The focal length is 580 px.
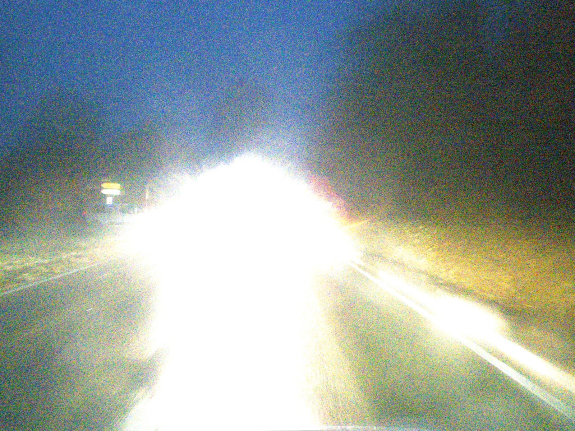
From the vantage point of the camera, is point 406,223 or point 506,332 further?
point 406,223

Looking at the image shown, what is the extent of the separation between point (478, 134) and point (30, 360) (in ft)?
67.3

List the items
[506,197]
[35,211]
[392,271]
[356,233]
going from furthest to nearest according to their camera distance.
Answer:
1. [35,211]
2. [356,233]
3. [506,197]
4. [392,271]

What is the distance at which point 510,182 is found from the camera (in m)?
17.5

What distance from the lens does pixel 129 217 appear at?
37.6 metres

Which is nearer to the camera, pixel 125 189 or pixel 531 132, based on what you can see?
pixel 531 132

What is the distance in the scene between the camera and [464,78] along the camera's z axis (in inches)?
832

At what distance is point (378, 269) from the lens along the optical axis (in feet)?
49.8

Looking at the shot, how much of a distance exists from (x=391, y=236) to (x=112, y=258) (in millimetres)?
11120

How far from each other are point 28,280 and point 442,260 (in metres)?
9.72

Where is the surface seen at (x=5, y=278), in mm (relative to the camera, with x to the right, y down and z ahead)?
(-5588, 1204, 11756)

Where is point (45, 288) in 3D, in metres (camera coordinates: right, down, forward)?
(-4.43, 1.28, 10.81)

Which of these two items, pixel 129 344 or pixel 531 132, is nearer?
pixel 129 344

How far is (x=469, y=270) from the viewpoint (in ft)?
41.7

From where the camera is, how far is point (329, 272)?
14990 mm

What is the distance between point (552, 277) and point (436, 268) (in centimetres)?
504

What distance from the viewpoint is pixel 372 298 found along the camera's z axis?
10578 millimetres

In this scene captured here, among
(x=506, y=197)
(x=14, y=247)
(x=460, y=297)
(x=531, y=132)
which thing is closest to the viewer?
(x=460, y=297)

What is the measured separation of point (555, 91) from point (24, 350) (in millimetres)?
15574

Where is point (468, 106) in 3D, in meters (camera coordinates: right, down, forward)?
(7.68, -4.40, 24.28)

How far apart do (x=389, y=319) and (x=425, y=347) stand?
5.74 feet

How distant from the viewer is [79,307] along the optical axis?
892cm

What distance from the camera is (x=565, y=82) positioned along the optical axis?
627 inches
